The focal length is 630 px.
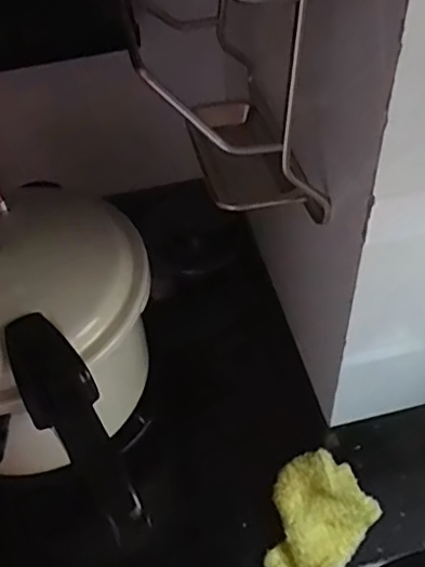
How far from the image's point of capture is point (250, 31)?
0.58 metres

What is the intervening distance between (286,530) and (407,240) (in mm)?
334

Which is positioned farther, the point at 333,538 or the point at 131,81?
the point at 131,81

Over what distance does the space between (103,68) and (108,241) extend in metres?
0.28

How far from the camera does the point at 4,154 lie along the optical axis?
0.84m

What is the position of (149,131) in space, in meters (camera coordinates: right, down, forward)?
(-0.087, -0.211, 0.863)

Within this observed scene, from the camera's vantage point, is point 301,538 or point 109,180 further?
point 109,180

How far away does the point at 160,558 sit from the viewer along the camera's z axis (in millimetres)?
637

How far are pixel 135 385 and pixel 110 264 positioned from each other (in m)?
0.17

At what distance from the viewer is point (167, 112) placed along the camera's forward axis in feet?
2.76

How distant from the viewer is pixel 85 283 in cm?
52.5

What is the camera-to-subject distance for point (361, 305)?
19.57 inches

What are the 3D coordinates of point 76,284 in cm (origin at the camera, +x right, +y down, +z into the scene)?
(-11.5, 0.1, 52.4)

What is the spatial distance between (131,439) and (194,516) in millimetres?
104

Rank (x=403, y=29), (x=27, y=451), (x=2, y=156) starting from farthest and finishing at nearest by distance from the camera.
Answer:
1. (x=2, y=156)
2. (x=27, y=451)
3. (x=403, y=29)

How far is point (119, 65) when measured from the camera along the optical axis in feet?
2.36

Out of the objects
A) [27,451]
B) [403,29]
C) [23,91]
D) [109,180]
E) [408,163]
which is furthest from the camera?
[109,180]

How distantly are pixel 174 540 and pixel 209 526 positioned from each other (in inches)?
1.51

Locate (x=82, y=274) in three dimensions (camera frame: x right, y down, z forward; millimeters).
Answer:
(-110, -7, 527)

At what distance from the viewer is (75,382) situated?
1.573 ft

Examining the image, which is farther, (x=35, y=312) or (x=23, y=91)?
(x=23, y=91)

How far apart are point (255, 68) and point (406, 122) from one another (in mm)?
277

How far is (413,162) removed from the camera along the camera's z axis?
0.40 metres
